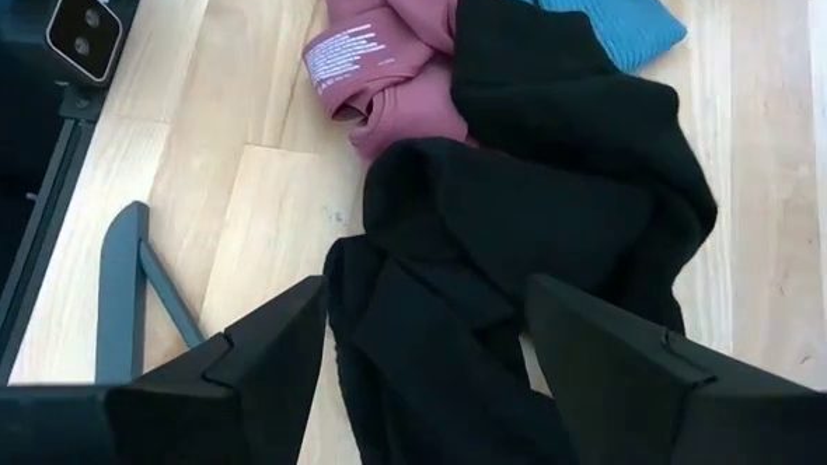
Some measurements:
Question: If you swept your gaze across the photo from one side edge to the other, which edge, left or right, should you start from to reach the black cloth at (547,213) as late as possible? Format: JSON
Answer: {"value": "left"}

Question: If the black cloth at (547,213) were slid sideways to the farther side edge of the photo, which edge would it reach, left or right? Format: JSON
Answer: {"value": "left"}

